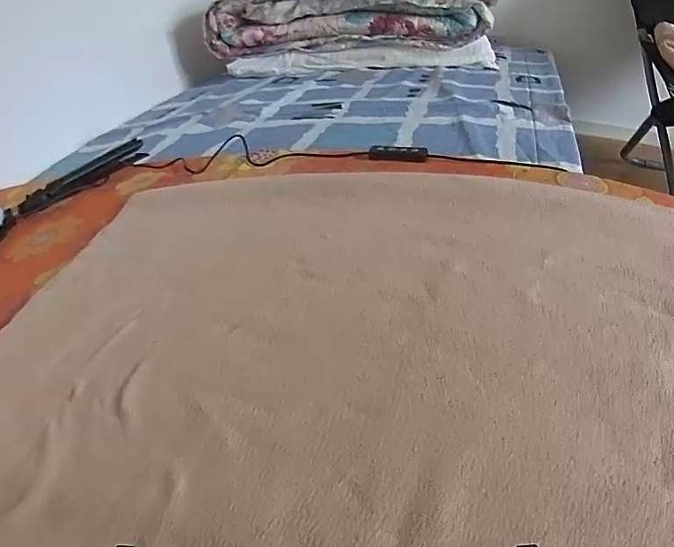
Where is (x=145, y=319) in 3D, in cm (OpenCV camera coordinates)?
(-14.0, 3.0, 38.3)

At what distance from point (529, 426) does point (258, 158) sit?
50.8cm

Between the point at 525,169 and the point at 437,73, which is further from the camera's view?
the point at 437,73

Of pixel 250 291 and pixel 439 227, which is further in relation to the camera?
pixel 439 227

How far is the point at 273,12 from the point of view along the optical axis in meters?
1.248

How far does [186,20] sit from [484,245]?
1.310 meters

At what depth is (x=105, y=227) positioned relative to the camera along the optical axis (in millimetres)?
544

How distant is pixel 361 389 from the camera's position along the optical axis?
0.976 ft

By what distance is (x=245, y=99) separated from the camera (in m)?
1.117

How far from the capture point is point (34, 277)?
1.647 ft

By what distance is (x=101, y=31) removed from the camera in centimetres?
109.4

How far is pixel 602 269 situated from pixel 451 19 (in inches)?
39.70

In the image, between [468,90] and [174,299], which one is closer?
[174,299]

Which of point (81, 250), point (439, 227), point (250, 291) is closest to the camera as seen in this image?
point (250, 291)

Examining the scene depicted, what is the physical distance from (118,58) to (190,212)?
0.870 meters

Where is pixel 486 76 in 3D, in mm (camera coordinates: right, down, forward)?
(324, -452, 1131)

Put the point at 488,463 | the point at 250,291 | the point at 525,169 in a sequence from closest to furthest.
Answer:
the point at 488,463 → the point at 250,291 → the point at 525,169

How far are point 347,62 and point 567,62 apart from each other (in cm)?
75.0

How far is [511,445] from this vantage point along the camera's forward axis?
9.97 inches

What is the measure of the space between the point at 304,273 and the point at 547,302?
177 mm

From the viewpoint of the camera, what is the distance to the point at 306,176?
21.72 inches

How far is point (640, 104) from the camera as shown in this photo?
150.1 centimetres

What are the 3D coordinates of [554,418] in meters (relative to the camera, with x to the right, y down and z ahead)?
(0.117, 0.072, 0.266)
